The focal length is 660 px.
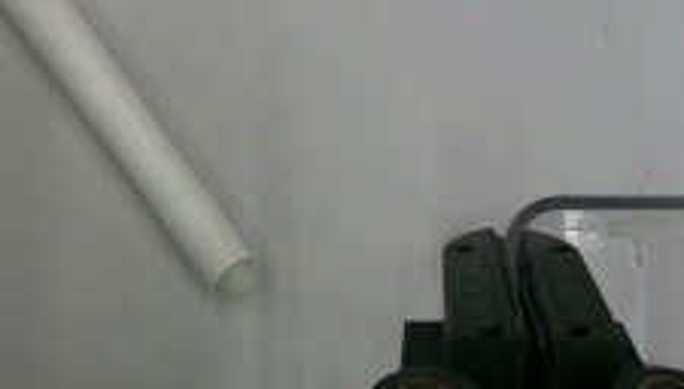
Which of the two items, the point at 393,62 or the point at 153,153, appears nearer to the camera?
the point at 153,153

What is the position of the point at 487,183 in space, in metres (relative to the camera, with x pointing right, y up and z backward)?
(0.046, 0.003, -0.202)

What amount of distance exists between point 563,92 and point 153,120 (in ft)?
0.422

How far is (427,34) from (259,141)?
61 mm

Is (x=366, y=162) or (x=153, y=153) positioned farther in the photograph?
(x=366, y=162)

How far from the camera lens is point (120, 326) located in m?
0.166

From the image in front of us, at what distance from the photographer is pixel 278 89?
7.30 inches

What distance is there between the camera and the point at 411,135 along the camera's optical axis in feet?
0.644

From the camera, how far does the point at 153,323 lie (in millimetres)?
169

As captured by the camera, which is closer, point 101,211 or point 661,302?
point 101,211

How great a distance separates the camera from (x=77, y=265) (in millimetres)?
165

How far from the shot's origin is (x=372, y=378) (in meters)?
0.184

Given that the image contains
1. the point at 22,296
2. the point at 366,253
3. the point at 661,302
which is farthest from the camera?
the point at 661,302

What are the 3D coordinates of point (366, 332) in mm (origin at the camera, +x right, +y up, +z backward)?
(7, -39, -185)

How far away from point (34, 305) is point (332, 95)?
3.55 inches

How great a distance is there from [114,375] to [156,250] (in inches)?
1.23

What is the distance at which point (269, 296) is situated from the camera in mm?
178

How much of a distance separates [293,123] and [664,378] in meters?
0.133

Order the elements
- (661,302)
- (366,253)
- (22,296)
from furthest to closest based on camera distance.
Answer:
1. (661,302)
2. (366,253)
3. (22,296)

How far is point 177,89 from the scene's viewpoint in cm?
17.7

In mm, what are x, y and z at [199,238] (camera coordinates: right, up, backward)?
(-33, -11, -163)

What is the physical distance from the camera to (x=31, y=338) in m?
0.161

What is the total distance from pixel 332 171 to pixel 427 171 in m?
0.029
